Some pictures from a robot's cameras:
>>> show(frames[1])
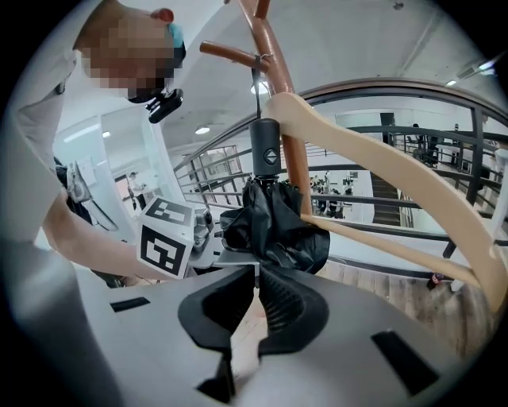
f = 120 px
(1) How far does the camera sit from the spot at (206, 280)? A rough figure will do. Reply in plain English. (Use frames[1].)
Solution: Roughly 70 mm from the viewpoint.
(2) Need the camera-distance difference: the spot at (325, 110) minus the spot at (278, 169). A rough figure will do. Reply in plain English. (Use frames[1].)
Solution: Looks like 4283 mm.
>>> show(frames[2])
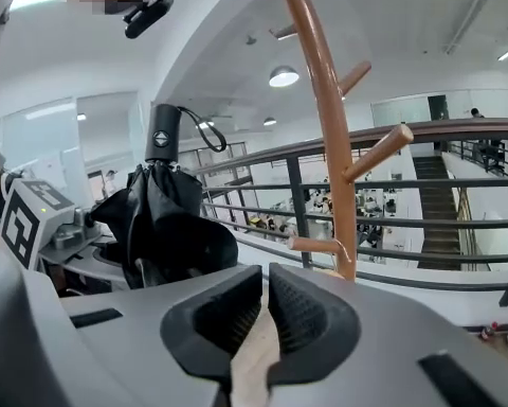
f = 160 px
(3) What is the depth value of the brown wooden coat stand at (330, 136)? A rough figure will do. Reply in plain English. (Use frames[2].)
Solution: Its depth is about 169 mm.
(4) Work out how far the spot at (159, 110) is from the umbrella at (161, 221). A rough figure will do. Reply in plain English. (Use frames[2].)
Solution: I'd say 118 mm.
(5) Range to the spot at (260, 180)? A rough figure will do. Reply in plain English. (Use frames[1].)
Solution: 143 mm from the camera.
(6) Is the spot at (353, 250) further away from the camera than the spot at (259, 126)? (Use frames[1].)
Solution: yep
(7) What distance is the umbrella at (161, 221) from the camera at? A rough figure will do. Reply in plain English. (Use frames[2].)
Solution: Somewhere near 121 mm.
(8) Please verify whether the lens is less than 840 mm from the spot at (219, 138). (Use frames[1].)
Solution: nope
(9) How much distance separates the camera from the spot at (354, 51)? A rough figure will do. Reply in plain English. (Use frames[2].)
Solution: Close to 2824 mm.
